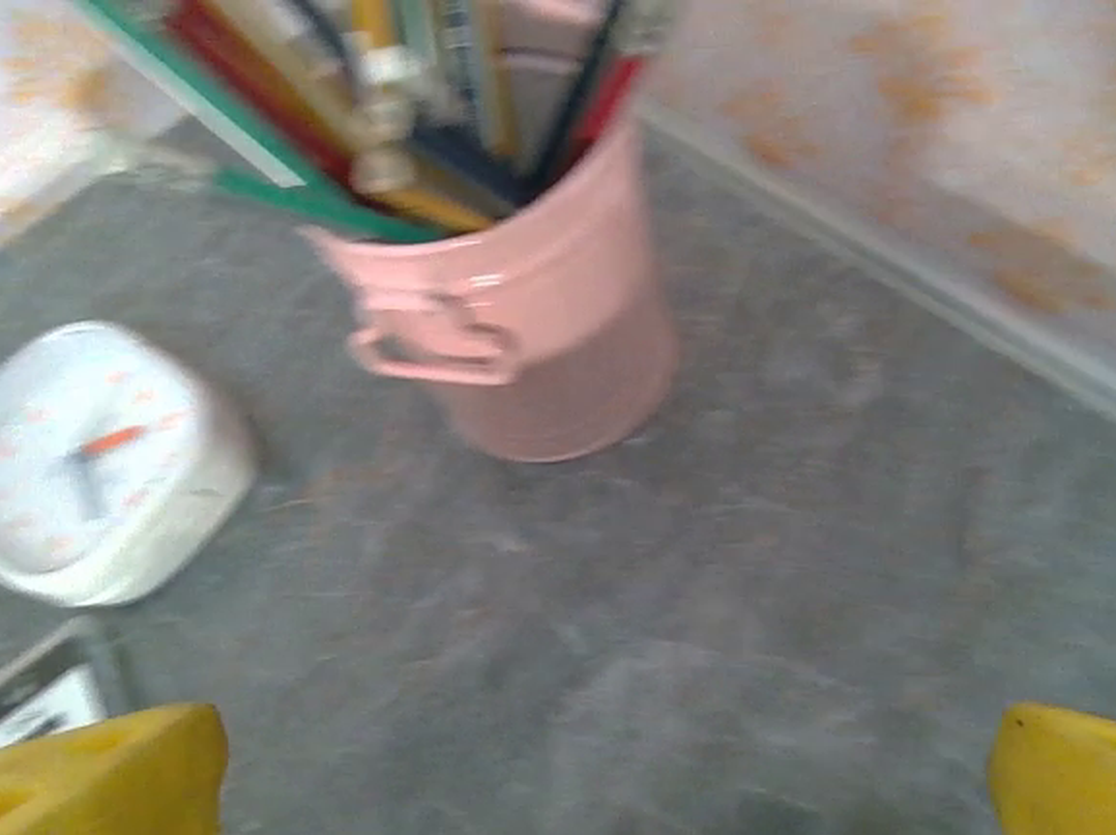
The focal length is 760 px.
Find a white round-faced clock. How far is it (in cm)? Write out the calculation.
Position in the image: (97, 466)
Edge pixels: (118, 325), (118, 604)
Span in pixels = 604 - 325 = 279 px
Actual span ≈ 10.2 cm
Distance = focal length · actual span / span in pixels = 760 · 10.2 / 279 = 27.8 cm
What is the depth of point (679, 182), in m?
0.324
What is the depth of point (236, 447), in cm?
28.1
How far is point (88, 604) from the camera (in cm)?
26.3
